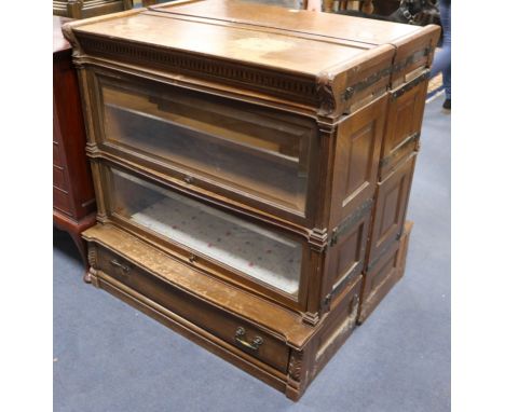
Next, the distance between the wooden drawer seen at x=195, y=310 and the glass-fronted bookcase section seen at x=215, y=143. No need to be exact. ~0.5m
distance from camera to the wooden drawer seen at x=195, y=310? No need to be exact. ~2.4m
